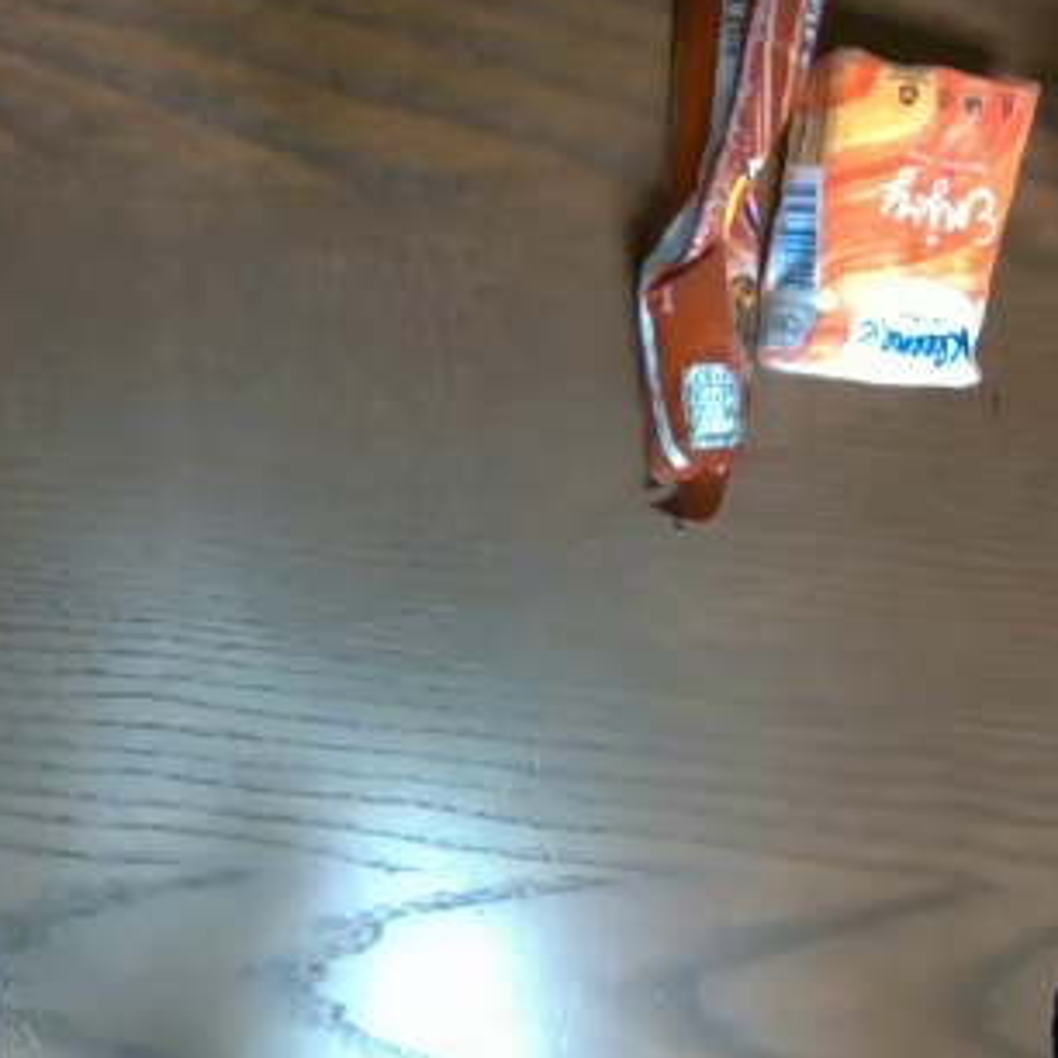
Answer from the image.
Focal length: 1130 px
From where this photo was taken, how far away is the long orange-brown snack wrapper seen at (745, 25), in centimetres? A rough figure will do. Leave out the unit.
=> 25
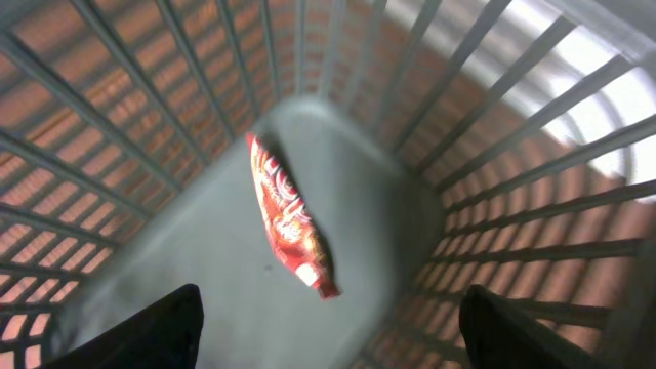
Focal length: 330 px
From where this photo was taken, how far away is the red packet, in centimetres? A rough figure will do. Leave out the unit.
=> 31
